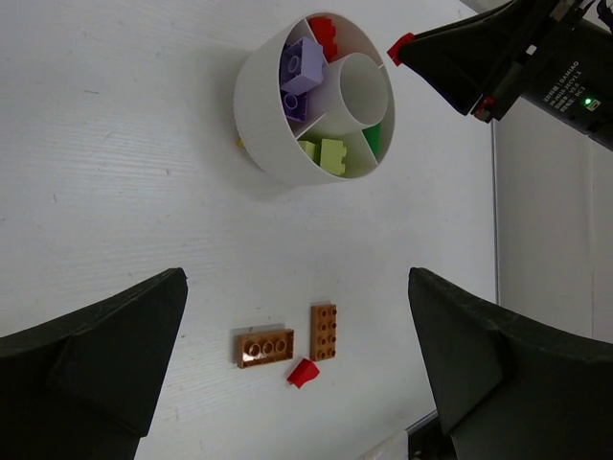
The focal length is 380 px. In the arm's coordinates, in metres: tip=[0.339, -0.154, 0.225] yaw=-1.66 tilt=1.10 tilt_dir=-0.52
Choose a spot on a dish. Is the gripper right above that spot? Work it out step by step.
Dish: pixel (251, 116)
Spot straight below the gripper: (139, 265)
Gap right in the picture ≈ 0.074 m
Gap up in the picture ≈ 0.128 m
Picture right, in the arm's axes = (cos(yaw), sin(yaw)) = (cos(-1.66), sin(-1.66)) = (-0.089, -0.996)
Picture up, in the arm's axes = (-sin(yaw), cos(yaw)) = (0.996, -0.089)
Move = gap right × picture right + gap up × picture up = 0.074 × (-0.089, -0.996) + 0.128 × (0.996, -0.089) = (0.121, -0.085) m
Target = tip + move = (0.339, -0.154) + (0.121, -0.085) = (0.460, -0.239) m
Length of the move = √(0.121² + (-0.085)²) = 0.148 m
Lined up (within 0.02 m)? 0.148 ≥ 0.02, so no
